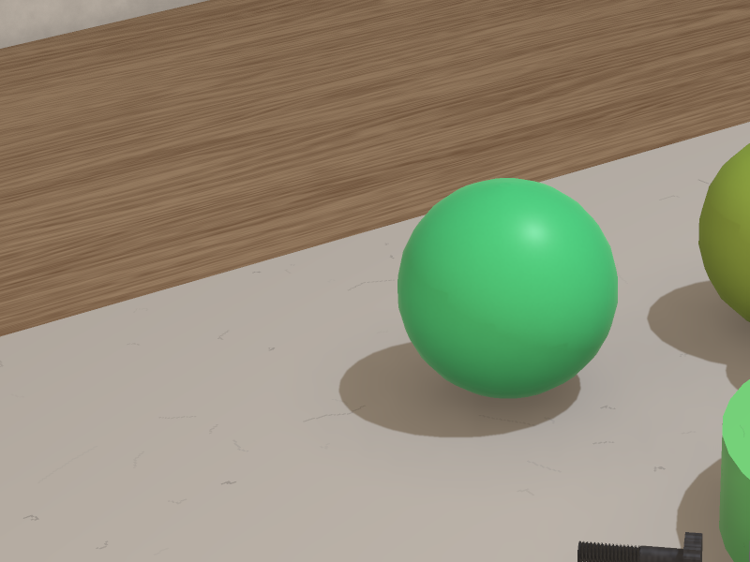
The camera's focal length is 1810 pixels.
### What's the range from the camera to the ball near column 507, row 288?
I'd say 17.2 in.

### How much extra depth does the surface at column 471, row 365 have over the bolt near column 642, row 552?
The gap is 2.4 in.

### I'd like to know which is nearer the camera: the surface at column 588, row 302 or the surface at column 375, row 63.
The surface at column 588, row 302 sits closer.

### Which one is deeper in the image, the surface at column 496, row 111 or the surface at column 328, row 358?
Probably the surface at column 496, row 111.

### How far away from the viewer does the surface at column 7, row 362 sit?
Approximately 19.9 in.

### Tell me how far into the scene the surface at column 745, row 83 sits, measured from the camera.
About 123.4 in.

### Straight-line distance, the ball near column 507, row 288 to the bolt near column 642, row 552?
About 3.2 in.

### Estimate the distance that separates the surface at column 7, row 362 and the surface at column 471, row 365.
It comes to 5.5 in.

